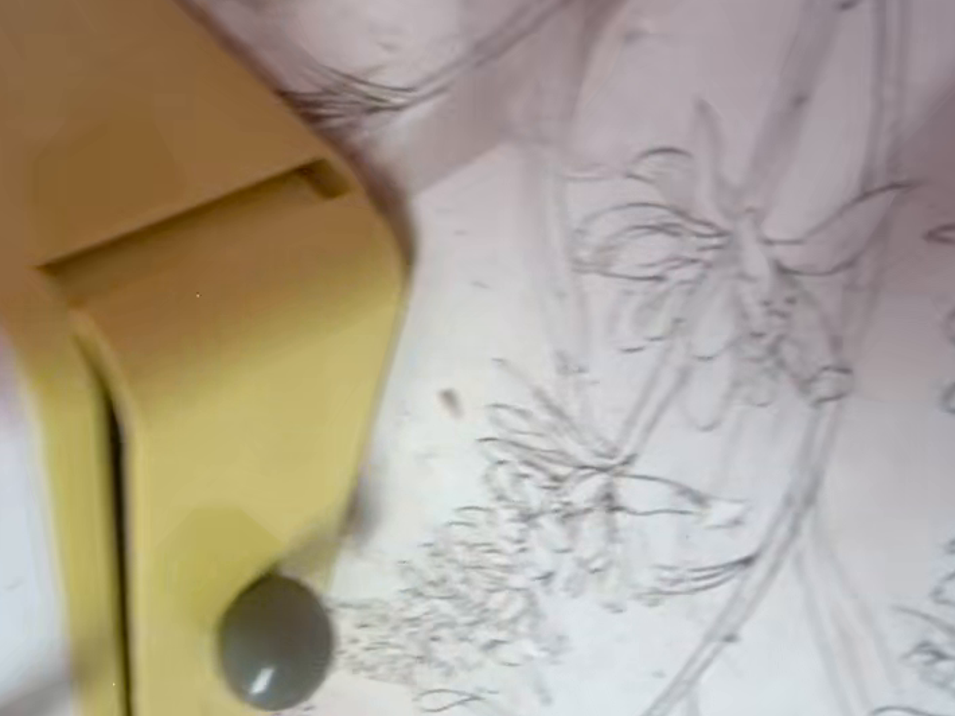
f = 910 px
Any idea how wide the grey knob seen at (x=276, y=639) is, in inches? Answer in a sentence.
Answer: I'd estimate 1.1 inches.
